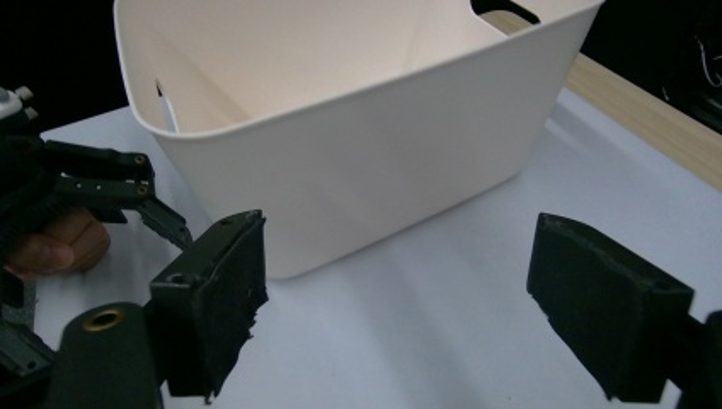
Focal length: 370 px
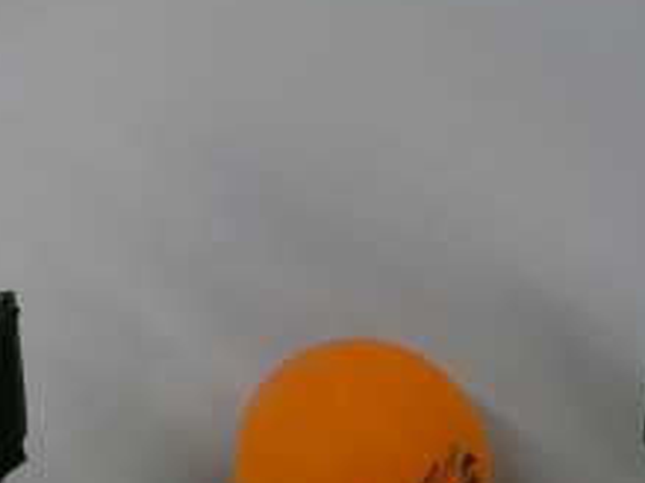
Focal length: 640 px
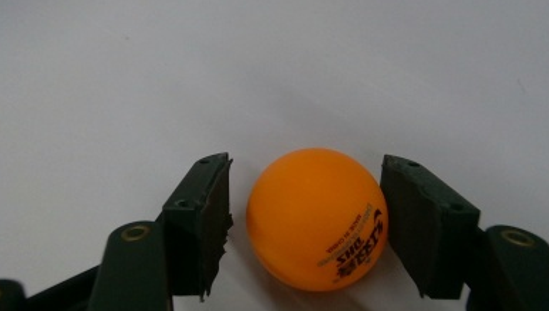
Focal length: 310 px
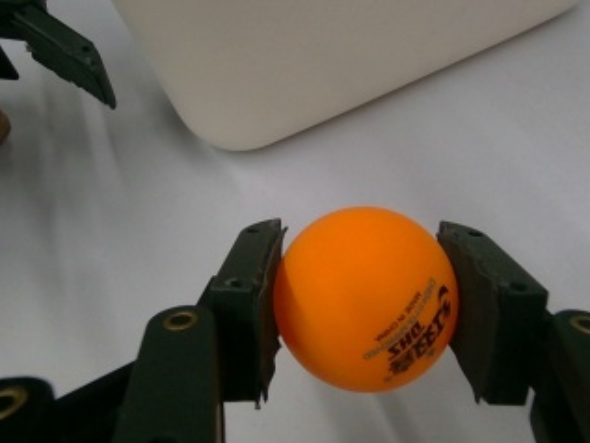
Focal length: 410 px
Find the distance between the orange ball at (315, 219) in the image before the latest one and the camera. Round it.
8 centimeters
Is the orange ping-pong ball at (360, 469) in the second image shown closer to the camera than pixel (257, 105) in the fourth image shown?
yep
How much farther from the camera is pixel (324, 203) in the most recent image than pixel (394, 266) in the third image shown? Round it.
9 centimeters
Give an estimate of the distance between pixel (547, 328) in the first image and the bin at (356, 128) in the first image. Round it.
18 centimeters
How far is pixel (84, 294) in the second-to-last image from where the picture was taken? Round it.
6 centimeters
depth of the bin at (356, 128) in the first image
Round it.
17 centimeters
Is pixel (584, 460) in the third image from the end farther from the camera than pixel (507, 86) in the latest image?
nope
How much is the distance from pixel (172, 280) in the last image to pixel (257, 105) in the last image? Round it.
9 centimeters
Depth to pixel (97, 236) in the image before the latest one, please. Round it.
11 centimeters
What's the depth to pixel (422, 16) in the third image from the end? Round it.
19 centimeters
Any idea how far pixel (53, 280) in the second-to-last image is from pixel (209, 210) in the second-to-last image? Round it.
7 centimeters
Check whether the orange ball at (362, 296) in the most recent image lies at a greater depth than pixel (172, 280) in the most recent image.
nope
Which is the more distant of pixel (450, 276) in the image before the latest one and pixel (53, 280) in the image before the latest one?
pixel (53, 280) in the image before the latest one
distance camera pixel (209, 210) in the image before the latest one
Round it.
7 centimeters
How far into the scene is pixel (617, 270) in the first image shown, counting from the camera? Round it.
7 centimeters
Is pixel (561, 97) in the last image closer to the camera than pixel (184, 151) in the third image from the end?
nope
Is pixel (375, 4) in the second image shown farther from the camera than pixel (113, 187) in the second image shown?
yep
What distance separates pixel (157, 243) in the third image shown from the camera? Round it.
6 centimeters
